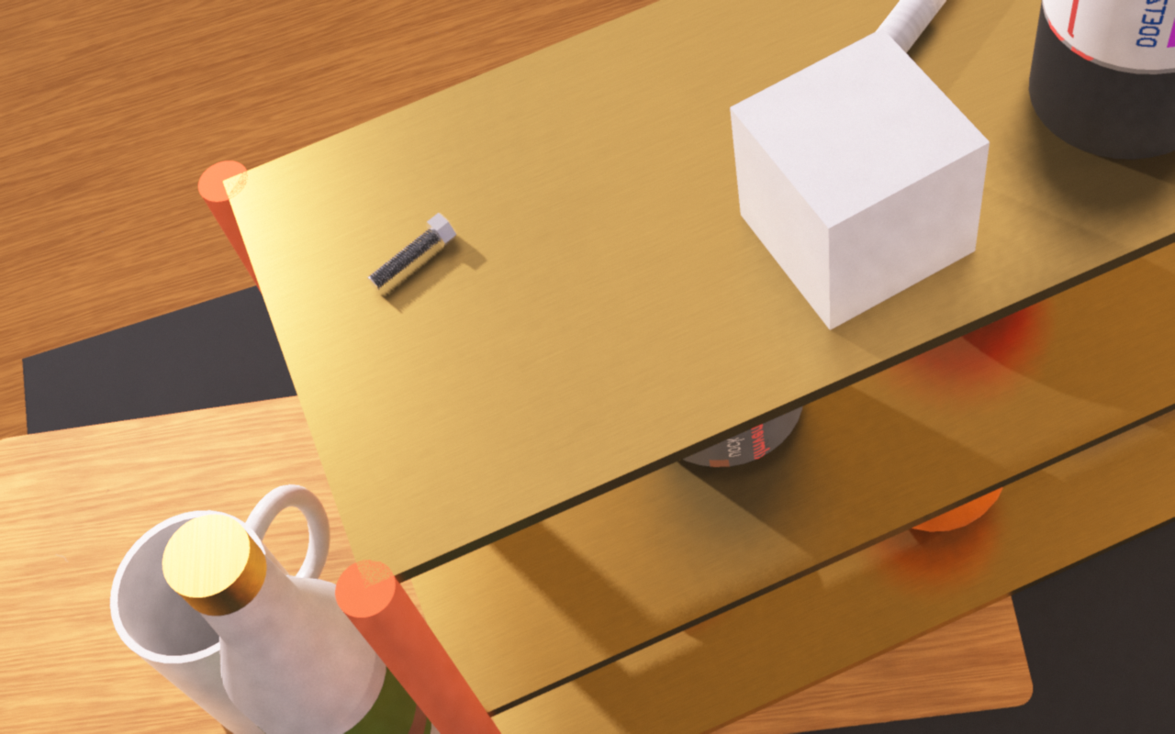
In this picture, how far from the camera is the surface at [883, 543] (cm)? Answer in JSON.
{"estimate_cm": 69.0}
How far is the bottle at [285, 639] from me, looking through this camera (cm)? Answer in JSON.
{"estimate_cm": 52.1}
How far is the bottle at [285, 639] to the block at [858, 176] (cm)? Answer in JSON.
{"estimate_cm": 26.3}
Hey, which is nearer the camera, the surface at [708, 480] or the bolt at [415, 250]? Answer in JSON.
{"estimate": "bolt at [415, 250]"}
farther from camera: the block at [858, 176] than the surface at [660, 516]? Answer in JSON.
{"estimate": false}
